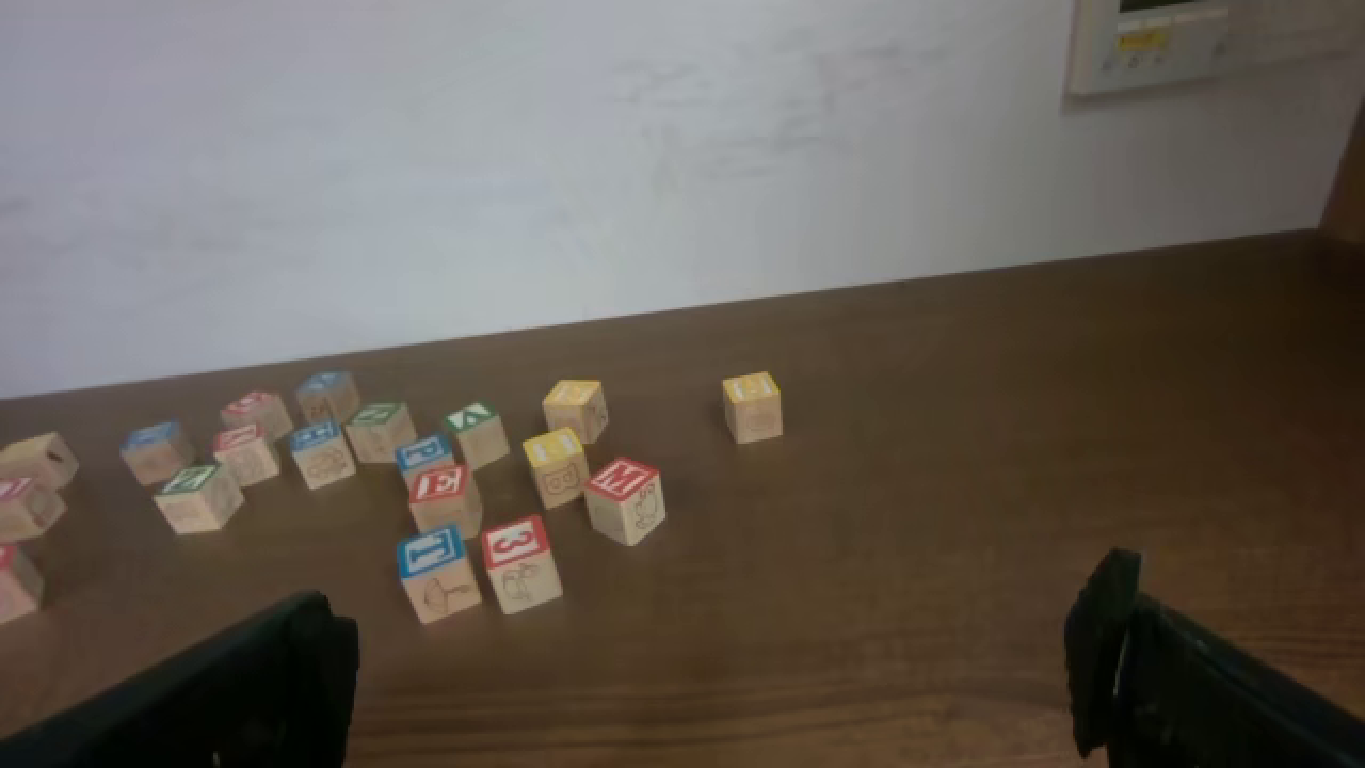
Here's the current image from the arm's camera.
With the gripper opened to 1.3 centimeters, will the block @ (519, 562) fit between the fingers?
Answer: No
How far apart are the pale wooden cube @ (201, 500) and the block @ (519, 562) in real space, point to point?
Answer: 23.4 centimeters
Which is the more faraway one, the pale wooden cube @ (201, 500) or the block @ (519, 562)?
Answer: The pale wooden cube
